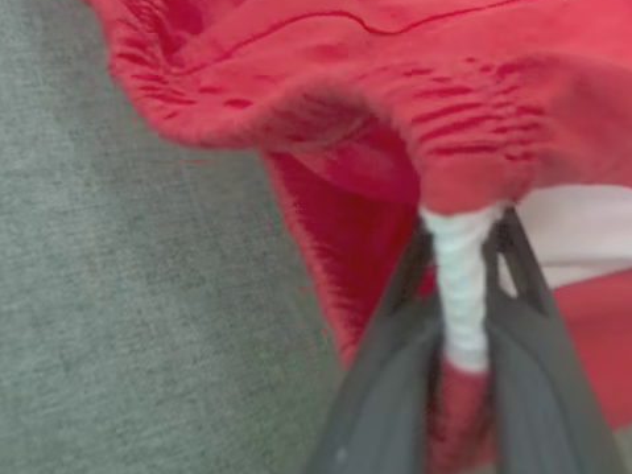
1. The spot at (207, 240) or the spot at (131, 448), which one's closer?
The spot at (131, 448).
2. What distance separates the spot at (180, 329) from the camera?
0.141 m.
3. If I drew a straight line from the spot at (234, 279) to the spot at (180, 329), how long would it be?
0.016 m.
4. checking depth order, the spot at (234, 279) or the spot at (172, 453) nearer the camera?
The spot at (172, 453).
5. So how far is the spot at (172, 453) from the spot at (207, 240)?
0.046 m.
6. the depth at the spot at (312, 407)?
0.139 m.
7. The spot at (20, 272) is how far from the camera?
0.140 m.
